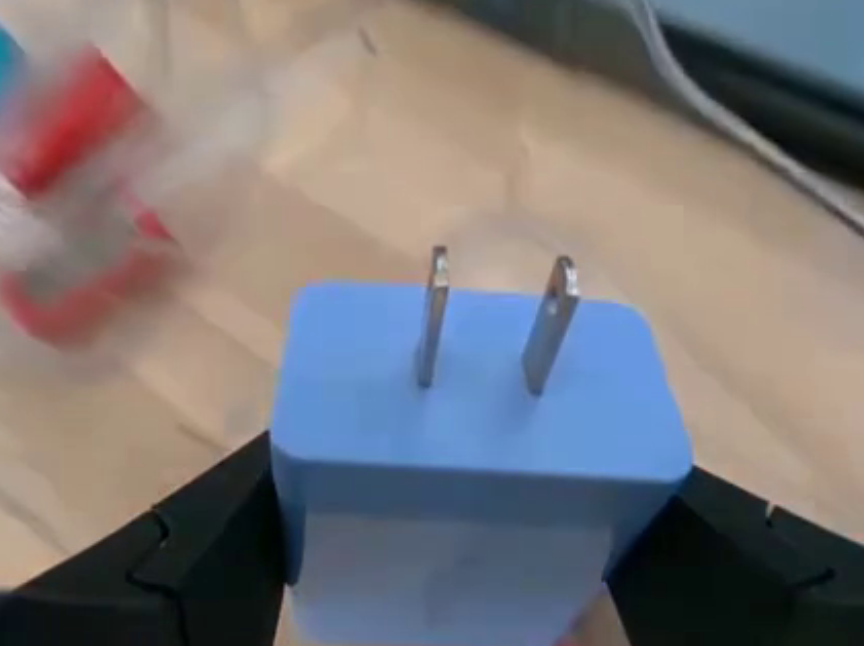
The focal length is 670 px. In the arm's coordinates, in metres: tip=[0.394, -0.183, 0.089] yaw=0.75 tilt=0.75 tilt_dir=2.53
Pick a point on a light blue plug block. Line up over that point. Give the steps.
Light blue plug block: at (481, 468)
Where the gripper would land: (449, 453)
Gap right in the picture: about 0.007 m
Gap up in the picture: about -0.008 m
Picture right, in the arm's axes = (cos(yaw), sin(yaw)) = (cos(0.75), sin(0.75)) = (0.732, 0.682)
Picture up, in the arm's axes = (-sin(yaw), cos(yaw)) = (-0.682, 0.732)
Move = gap right * picture right + gap up * picture up = 0.007 * (0.732, 0.682) + (-0.008) * (-0.682, 0.732) = (0.011, -0.001) m
New position = tip + move = (0.394, -0.183) + (0.011, -0.001) = (0.405, -0.184) m
Distance to move = sqrt(0.011^2 + (-0.001)^2) = 0.011 m
Lined up already (within 0.02 m)? 0.011 < 0.02, so yes
